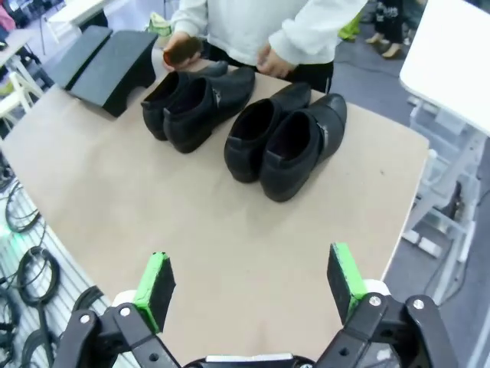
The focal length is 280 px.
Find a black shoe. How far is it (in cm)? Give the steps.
Position in the image: (308, 136)
Endpoints: (280, 123), (321, 162)
Size in the image = √((321 - 280)² + (162 - 123)²) = 57 px
Real size ≈ 9.5 cm
Distance from the camera = focal length × real size / size in the image = 280 × 9.5 / 57 = 46.7 cm
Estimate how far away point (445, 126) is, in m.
1.555
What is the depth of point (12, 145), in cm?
70.7
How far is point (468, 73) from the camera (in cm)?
60.6
